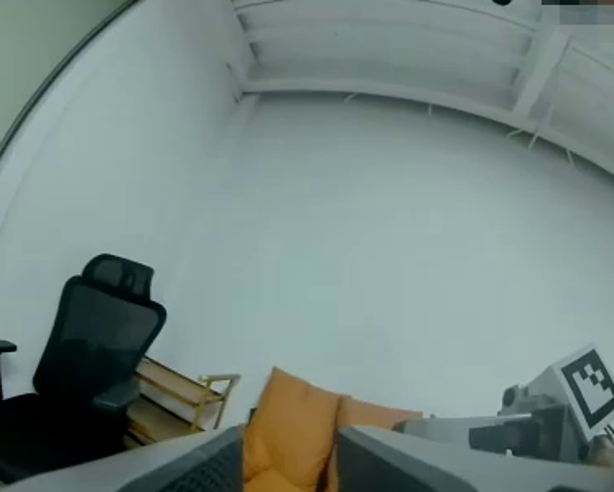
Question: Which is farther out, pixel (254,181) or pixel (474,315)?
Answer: pixel (254,181)

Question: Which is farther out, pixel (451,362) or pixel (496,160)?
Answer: pixel (496,160)

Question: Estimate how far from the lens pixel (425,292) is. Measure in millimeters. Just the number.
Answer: 1154

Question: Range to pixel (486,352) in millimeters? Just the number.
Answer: 985

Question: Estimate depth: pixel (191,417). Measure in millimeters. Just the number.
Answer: 995

